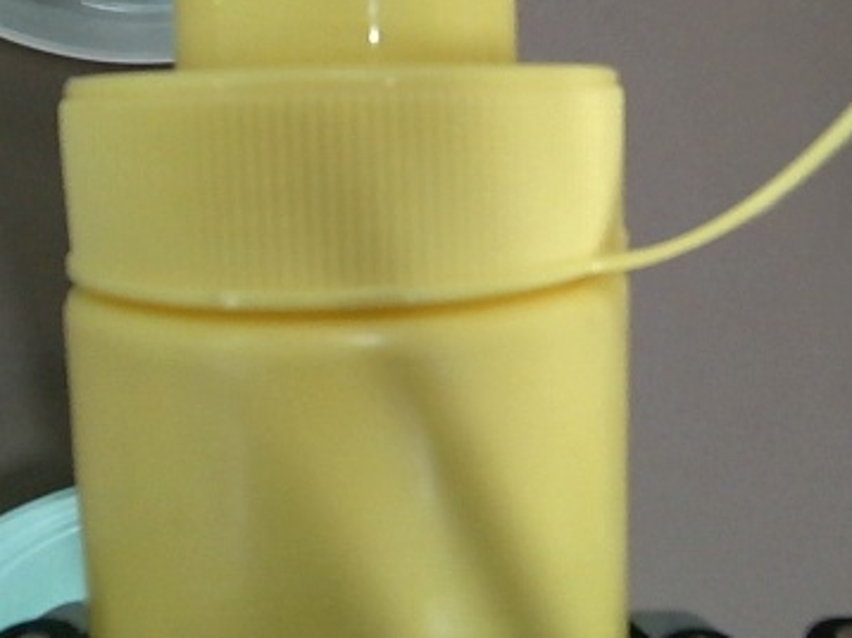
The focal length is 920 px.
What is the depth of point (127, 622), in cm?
8.8
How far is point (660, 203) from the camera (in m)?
0.335
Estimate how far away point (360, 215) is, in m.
0.075
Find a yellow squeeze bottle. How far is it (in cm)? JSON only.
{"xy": [348, 405], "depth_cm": 7.7}
